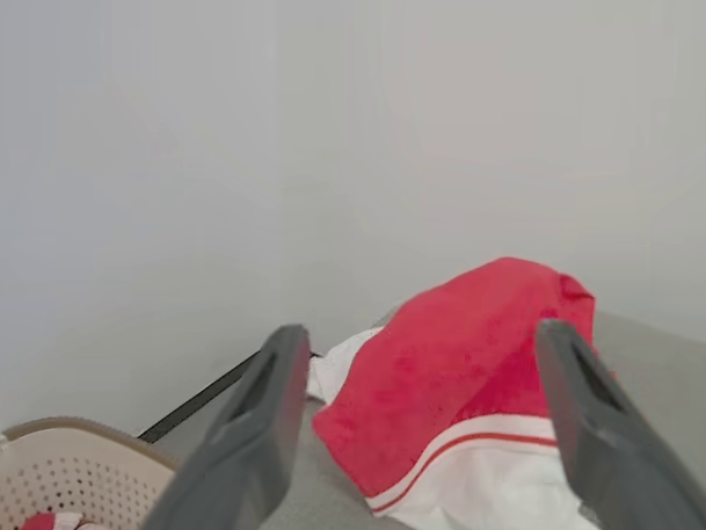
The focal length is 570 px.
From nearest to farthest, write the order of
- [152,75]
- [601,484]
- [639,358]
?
[601,484]
[639,358]
[152,75]

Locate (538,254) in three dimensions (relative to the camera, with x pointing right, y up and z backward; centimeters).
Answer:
(21.6, 1.2, -65.0)

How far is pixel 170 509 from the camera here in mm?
70

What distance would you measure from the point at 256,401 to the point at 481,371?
21.8cm

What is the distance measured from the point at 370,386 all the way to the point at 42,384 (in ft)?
1.633

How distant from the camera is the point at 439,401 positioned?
29.3cm

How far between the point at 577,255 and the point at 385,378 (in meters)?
0.411

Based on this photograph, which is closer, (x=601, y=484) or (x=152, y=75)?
(x=601, y=484)

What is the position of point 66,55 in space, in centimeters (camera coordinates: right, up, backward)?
(-26.9, 19.8, -56.5)

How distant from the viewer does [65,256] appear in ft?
2.059

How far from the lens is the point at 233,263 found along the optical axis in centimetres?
85.1

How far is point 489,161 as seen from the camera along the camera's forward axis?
641 mm

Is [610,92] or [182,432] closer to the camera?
[610,92]

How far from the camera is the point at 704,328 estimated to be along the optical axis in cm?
57.5

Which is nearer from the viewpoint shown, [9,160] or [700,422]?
[700,422]

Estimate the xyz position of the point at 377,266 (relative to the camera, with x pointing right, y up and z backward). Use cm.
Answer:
(3.4, -0.2, -79.8)

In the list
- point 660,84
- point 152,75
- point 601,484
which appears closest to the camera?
point 601,484

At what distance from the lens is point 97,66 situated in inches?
23.29

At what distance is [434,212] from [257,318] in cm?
37.1

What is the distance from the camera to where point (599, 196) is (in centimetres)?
58.5

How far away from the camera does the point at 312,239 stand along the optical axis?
850 mm

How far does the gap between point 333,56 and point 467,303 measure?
49.2 centimetres

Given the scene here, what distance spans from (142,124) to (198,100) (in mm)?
83
